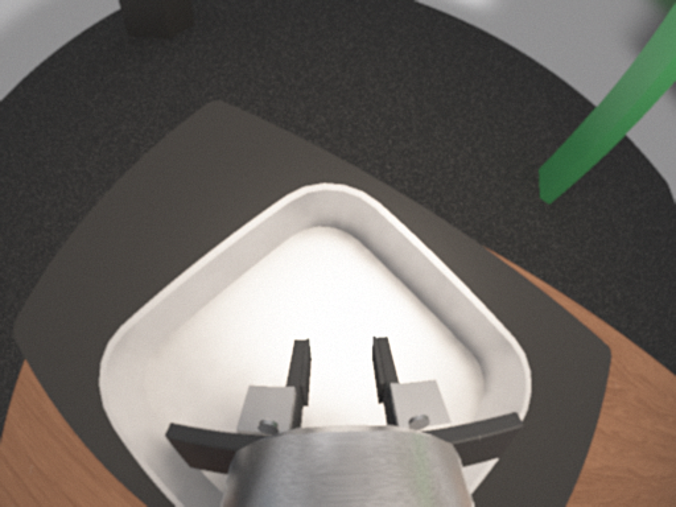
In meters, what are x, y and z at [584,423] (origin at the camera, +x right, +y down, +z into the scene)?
(0.294, 0.203, 0.214)

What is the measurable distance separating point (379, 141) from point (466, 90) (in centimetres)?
111.2

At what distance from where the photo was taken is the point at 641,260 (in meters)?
1.501

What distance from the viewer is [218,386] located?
19.6cm

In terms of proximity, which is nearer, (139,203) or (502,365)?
(502,365)

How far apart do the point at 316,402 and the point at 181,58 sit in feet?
7.873

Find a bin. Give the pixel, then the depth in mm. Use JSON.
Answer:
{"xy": [301, 289], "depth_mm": 238}

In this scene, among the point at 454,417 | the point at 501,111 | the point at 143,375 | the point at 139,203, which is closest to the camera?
the point at 143,375

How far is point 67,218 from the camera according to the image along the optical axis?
1010 mm

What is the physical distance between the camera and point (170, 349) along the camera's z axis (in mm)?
201

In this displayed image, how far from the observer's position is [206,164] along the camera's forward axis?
0.919ft

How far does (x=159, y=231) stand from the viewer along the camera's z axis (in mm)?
242

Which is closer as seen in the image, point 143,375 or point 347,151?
point 143,375

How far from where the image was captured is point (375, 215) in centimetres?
21.8

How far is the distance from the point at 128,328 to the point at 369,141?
1.442 metres

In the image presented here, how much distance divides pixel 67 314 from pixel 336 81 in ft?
6.075

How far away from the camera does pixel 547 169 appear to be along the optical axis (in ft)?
4.840

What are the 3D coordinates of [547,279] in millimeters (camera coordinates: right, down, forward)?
(1099, 135, 1244)
